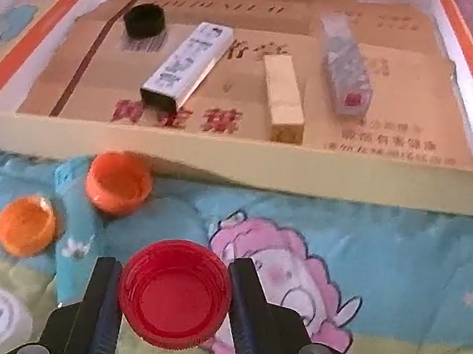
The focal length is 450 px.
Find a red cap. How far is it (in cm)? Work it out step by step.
Location: (174, 301)
Edges: (174, 239), (174, 350)
Span in the image = 350 - 239 = 111 px
Real span ~ 3.1 cm
Distance from the camera = focal length * real span / span in the image = 450 * 3.1 / 111 = 12.6 cm
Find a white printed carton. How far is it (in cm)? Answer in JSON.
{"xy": [187, 71], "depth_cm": 26.4}
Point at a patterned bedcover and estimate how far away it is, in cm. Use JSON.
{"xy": [439, 311], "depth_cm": 15.9}
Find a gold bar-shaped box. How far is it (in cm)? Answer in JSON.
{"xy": [284, 98], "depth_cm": 23.2}
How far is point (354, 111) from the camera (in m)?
0.241
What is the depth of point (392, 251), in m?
0.181
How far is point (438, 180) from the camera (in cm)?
17.8
